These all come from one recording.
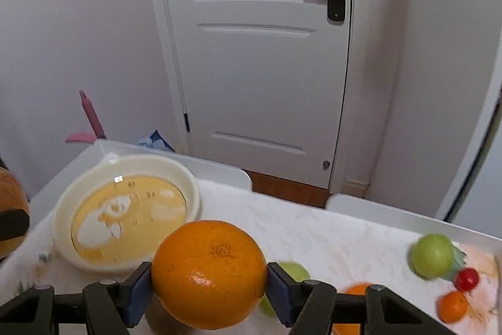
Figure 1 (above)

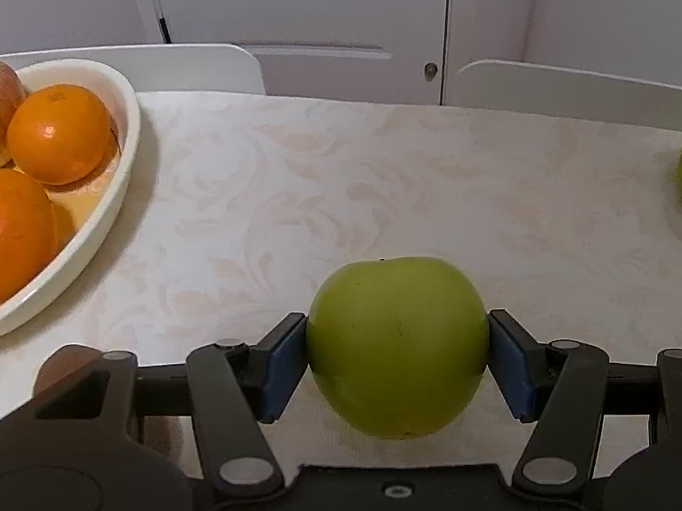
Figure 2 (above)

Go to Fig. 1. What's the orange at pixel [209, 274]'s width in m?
0.050 metres.
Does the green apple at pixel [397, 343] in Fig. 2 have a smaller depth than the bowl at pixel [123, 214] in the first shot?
Yes.
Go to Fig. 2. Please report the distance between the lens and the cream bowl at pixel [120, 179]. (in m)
0.203 metres.
